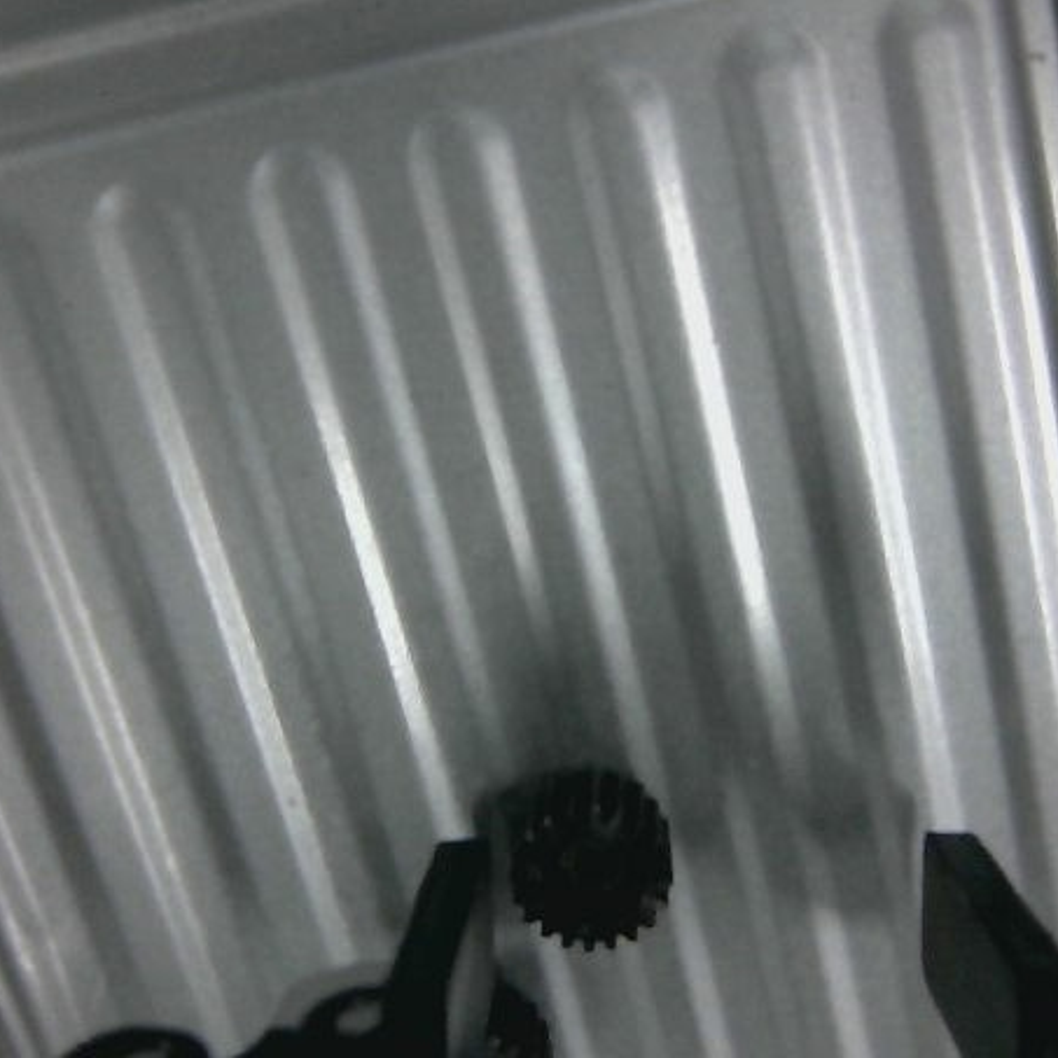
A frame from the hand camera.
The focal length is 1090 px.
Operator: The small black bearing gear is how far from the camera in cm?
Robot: Looks like 14.5 centimeters.
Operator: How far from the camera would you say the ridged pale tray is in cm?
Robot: 14.3 centimeters from the camera.
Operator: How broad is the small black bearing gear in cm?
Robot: Approximately 2.1 centimeters.
